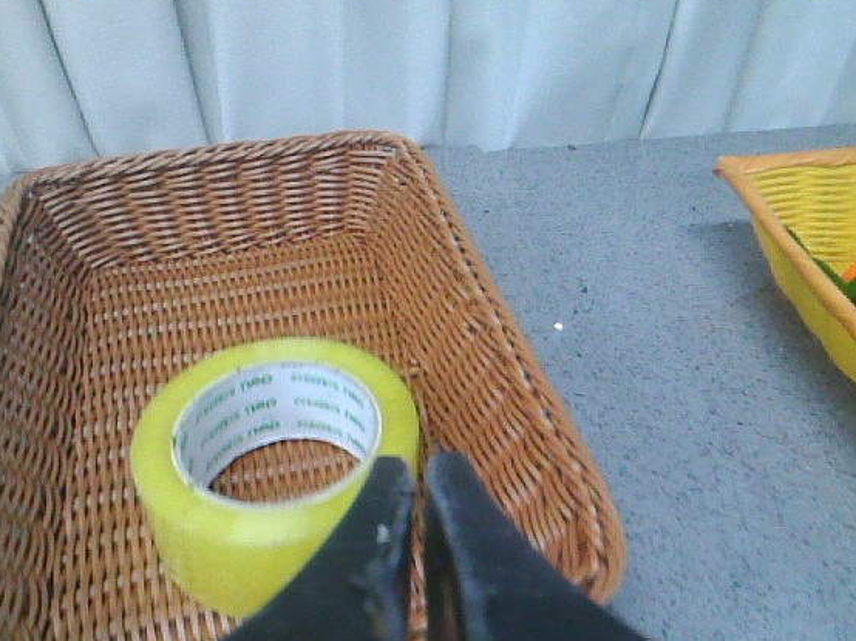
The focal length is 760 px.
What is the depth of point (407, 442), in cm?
29.2
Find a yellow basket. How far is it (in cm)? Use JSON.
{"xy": [842, 198], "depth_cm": 47.2}
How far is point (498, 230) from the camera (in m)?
0.522
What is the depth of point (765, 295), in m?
0.469
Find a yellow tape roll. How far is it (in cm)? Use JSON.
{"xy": [258, 394], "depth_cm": 33.1}
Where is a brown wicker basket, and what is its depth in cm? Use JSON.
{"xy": [125, 267], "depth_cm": 45.7}
